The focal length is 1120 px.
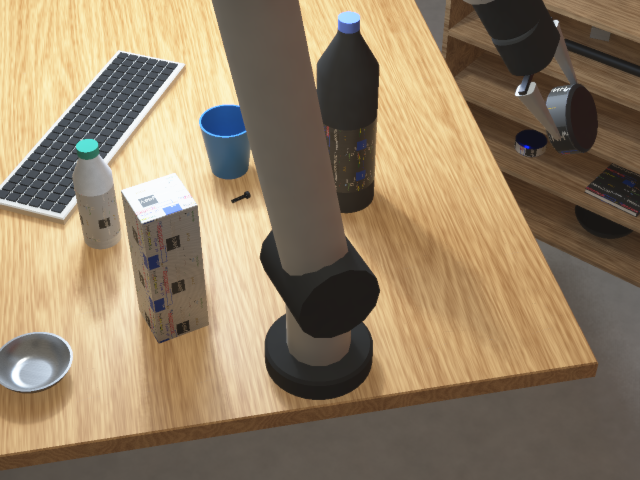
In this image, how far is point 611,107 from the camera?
9.442 feet

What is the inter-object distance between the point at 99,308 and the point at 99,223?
13.0 centimetres

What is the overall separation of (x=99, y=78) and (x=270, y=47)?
91.4cm

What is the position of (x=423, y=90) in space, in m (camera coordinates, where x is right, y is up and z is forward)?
(0.177, 0.256, 1.923)

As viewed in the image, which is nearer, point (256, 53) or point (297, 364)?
point (256, 53)

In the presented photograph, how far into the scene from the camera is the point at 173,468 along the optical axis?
248.0 centimetres

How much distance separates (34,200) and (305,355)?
0.531 metres

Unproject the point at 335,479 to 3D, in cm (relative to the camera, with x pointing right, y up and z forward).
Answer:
(3.4, -52.4, 245.9)

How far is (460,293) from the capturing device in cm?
156.3

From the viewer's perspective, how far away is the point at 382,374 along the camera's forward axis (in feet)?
4.772

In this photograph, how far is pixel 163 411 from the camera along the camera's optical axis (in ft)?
4.623

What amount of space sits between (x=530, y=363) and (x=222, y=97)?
0.740m

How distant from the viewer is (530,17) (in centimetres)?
125.5

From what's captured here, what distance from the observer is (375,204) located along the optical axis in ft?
5.586

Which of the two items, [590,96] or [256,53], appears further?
[590,96]

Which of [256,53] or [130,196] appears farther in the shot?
[130,196]

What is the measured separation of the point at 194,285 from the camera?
4.778 ft
